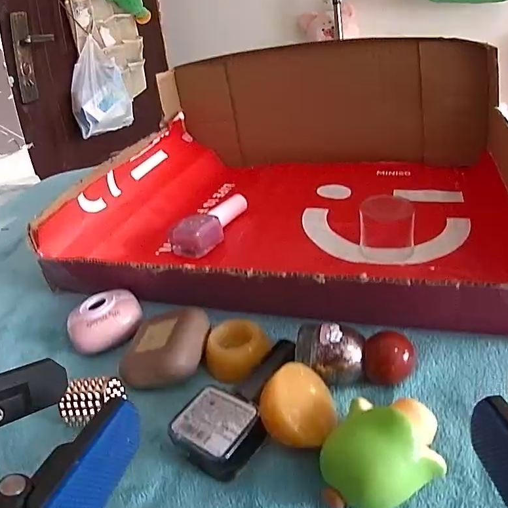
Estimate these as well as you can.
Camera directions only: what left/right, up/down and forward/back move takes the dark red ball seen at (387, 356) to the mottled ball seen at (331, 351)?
1.0 inches to the left, 0.1 inches up, 0.1 inches forward
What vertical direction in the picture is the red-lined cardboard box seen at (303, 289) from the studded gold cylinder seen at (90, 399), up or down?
up
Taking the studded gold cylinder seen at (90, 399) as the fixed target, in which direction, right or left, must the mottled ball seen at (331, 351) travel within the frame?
left
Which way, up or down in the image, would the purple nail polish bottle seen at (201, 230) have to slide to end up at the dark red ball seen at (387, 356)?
down
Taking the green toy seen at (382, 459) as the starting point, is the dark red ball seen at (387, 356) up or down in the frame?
up
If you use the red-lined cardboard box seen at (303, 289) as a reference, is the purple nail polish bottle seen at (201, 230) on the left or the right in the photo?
left
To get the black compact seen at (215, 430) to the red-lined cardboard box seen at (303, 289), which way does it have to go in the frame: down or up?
up
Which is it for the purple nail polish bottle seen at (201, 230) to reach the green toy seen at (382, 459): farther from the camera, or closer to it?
closer
